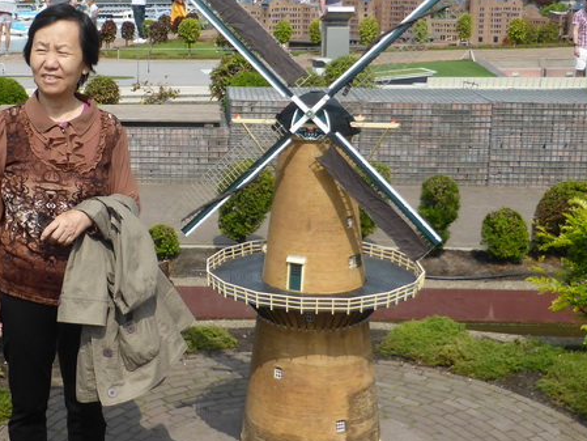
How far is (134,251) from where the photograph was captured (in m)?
5.43

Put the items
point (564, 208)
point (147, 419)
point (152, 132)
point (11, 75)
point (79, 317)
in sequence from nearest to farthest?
point (79, 317), point (147, 419), point (564, 208), point (152, 132), point (11, 75)

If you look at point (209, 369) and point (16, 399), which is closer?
point (16, 399)

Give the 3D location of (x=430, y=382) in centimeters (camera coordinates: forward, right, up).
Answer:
(892, 115, -138)

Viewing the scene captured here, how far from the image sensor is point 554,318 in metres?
11.1

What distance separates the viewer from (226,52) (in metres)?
23.9

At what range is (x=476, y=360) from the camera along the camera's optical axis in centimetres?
916

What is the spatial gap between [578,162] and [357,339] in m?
9.32

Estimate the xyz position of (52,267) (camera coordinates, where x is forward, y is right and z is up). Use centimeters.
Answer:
(537, -131, -26)

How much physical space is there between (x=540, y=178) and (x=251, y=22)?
9.37 m

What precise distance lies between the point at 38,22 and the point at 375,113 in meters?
9.69

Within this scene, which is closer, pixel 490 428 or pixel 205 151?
pixel 490 428

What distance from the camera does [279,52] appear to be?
21.5ft

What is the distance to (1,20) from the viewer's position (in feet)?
98.5

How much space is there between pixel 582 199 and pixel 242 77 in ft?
29.7

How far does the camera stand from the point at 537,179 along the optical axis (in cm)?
1510

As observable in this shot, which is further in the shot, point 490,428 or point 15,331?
point 490,428

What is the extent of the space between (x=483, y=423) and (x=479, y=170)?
741cm

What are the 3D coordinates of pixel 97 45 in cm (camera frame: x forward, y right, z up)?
(534, -106, 95)

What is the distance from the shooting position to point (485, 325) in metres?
10.8

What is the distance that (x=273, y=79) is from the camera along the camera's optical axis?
644 centimetres

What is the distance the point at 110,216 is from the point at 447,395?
13.9 feet

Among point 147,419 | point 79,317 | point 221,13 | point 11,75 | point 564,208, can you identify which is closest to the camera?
point 79,317
